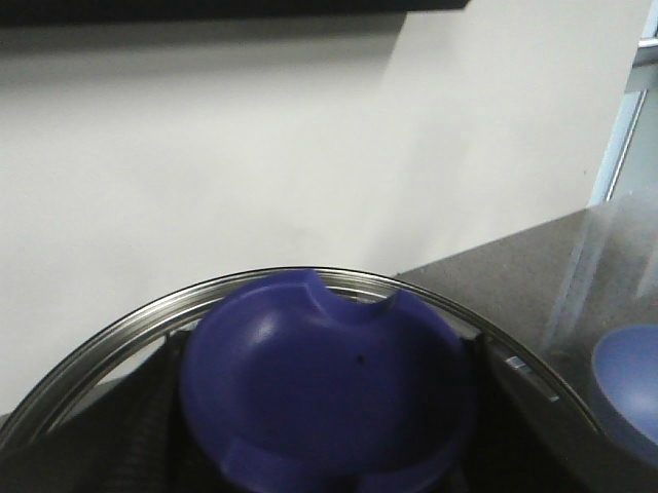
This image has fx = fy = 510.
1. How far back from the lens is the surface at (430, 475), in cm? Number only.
9.0
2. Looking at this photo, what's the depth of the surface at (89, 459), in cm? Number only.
6.5
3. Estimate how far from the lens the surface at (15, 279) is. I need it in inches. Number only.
14.1
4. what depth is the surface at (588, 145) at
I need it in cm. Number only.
68.9
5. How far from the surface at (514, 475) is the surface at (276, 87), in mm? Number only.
363
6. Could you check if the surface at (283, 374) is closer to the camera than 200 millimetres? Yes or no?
yes
